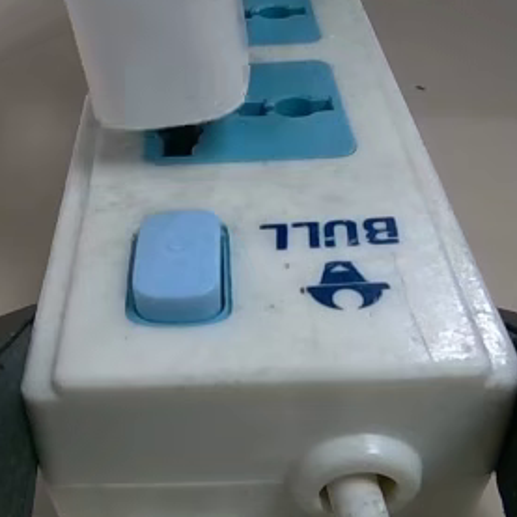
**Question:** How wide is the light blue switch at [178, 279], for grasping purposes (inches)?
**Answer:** I'd estimate 0.4 in.

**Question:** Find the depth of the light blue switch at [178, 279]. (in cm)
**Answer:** Roughly 8.9 cm.

